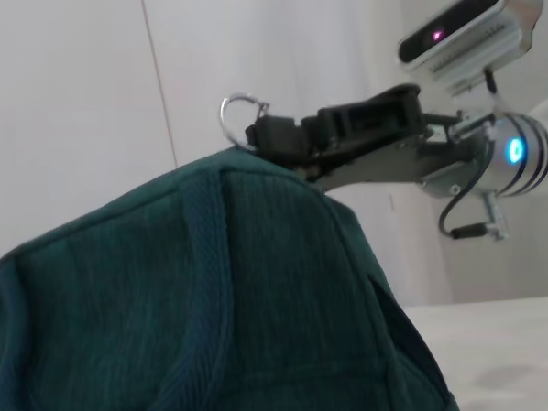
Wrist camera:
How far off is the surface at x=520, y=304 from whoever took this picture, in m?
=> 0.720 meters
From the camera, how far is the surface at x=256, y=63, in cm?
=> 87.0 centimeters
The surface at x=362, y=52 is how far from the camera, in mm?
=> 1298 millimeters
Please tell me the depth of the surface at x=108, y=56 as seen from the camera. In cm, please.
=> 60.5 centimeters
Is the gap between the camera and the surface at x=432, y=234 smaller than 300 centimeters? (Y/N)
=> Y
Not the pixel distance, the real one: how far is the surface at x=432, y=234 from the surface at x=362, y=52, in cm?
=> 57.9 centimeters
